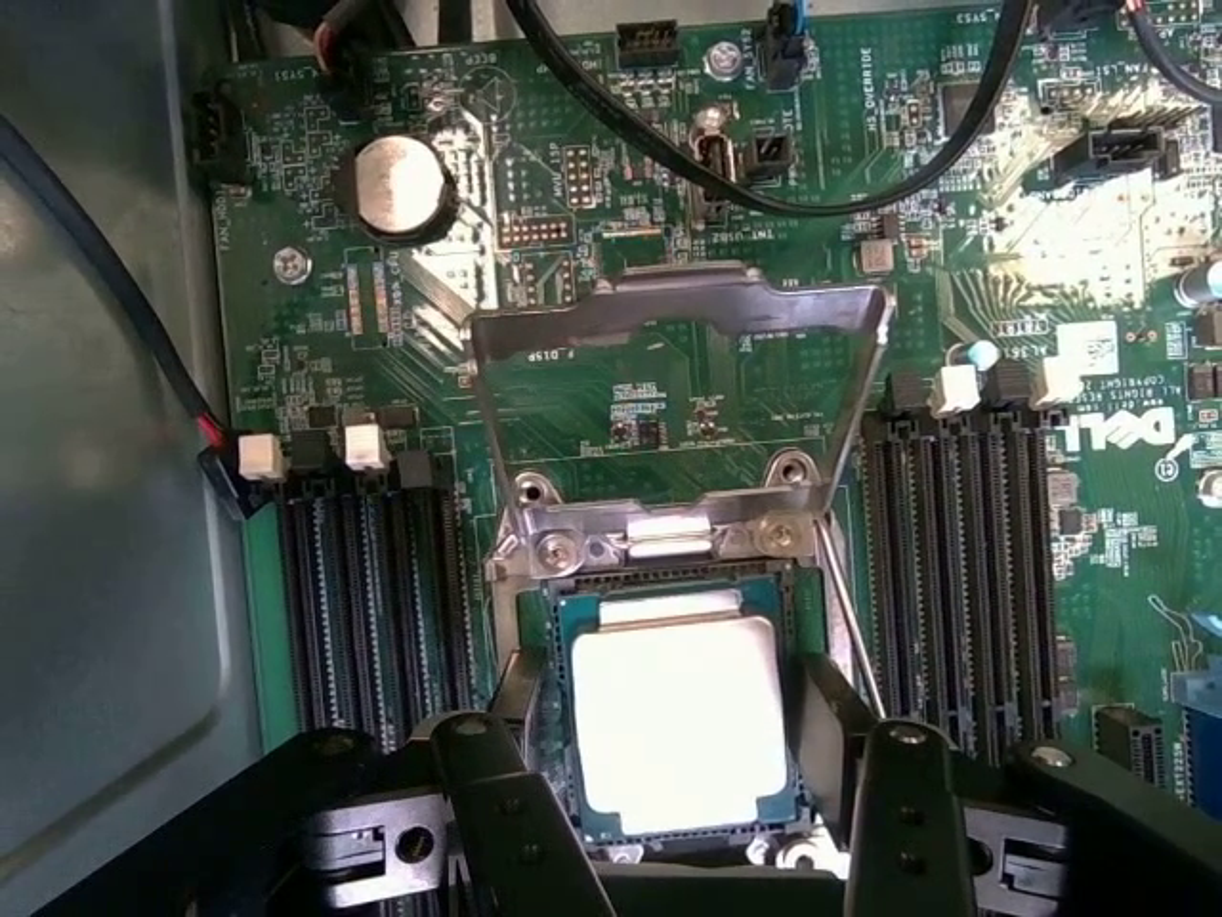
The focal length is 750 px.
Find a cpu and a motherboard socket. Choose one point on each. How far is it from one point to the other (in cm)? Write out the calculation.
Cpu: pixel (676, 738), depth ≈ 15.6 cm
Motherboard socket: pixel (650, 524), depth ≈ 15.8 cm
Difference in the image plane ≈ 4.5 cm
Depth difference = 15.8 - 15.6 = 0.2 cm
Straight-line distance = √(difference in the image plane² + depth difference²) = √(4.5² + 0.2²) = 4.5 cm
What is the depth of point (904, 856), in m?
0.07
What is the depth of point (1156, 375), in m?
0.16
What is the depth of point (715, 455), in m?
0.16
